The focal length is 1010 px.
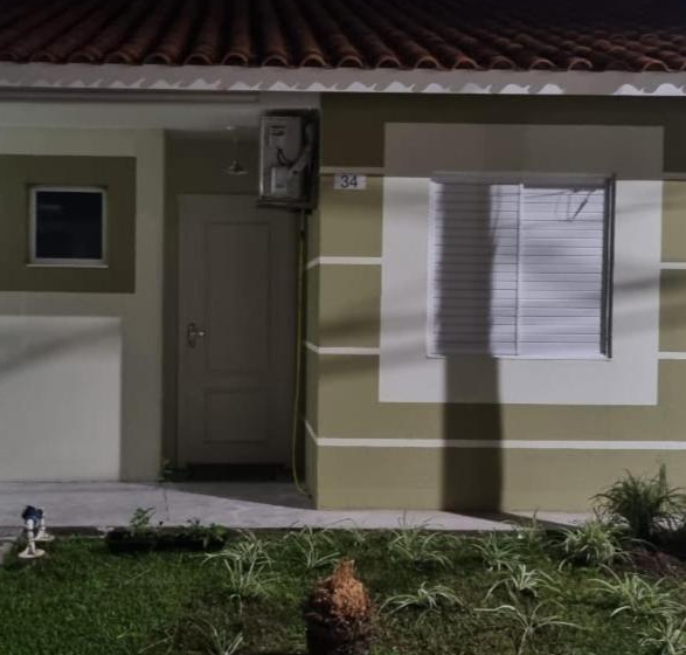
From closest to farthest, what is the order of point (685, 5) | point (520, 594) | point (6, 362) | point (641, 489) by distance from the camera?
point (520, 594), point (641, 489), point (6, 362), point (685, 5)

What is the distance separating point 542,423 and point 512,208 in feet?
5.36

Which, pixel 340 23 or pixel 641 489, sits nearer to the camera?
pixel 641 489

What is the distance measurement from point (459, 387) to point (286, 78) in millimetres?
2572

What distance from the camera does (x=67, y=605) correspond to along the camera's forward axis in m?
5.41

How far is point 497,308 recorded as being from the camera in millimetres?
7585

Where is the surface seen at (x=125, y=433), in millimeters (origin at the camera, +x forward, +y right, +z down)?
(8449, -1826, 889)

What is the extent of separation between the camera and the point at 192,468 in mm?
8974

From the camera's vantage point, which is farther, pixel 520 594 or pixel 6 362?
pixel 6 362

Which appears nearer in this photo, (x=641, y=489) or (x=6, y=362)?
(x=641, y=489)

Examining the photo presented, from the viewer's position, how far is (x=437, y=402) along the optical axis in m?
7.49

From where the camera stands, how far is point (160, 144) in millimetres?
8369

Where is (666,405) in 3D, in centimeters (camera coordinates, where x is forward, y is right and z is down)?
(758, 244, 58)

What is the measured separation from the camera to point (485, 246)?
755 centimetres

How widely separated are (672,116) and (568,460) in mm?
2688

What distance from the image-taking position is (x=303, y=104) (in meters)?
7.49

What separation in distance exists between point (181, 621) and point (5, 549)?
176cm

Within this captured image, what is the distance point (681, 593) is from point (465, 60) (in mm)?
3826

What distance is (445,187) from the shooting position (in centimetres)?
755

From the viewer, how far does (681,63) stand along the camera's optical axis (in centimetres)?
720

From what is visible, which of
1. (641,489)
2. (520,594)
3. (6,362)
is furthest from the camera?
(6,362)

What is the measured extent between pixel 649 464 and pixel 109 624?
14.0ft

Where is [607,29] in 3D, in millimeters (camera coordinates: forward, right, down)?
(8691, 2280, -2568)
